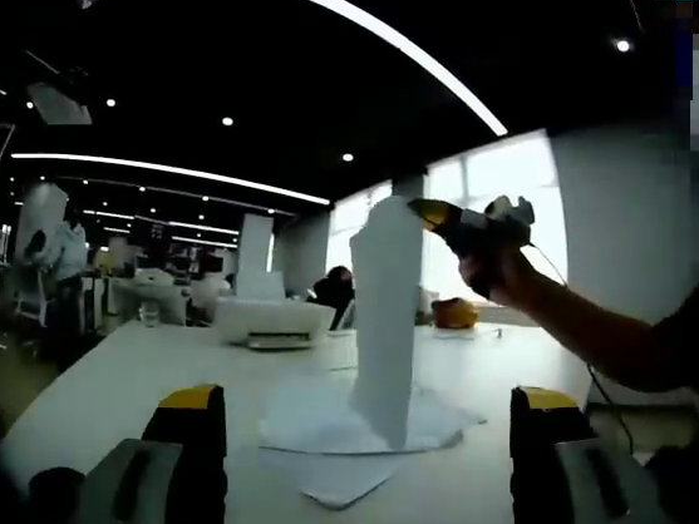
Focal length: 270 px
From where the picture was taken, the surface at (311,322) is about 96.8 centimetres away.
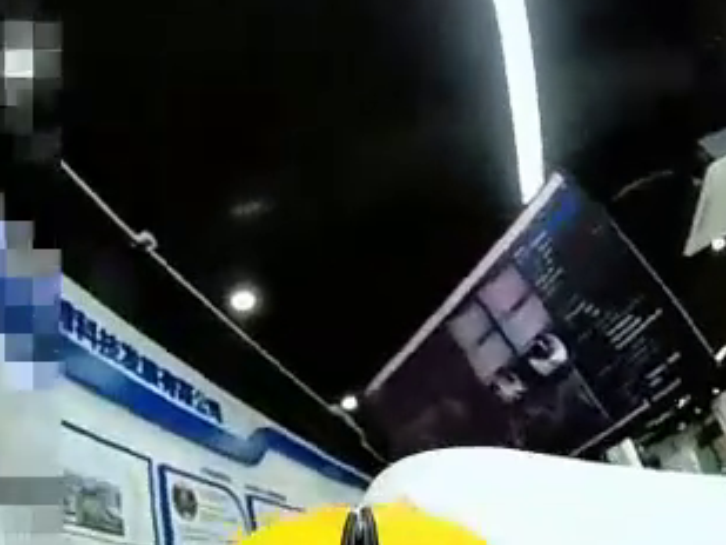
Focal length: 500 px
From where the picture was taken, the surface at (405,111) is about 225.9 centimetres away.
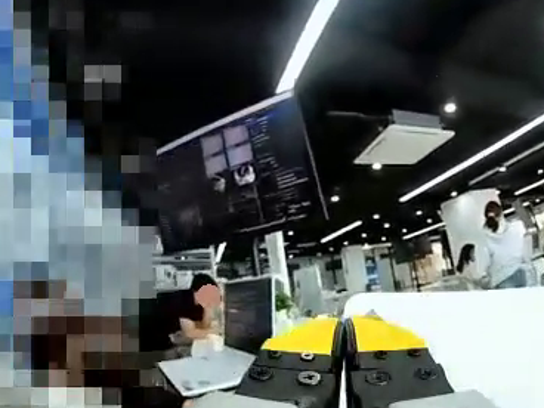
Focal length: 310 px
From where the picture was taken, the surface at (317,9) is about 152.2 centimetres away.
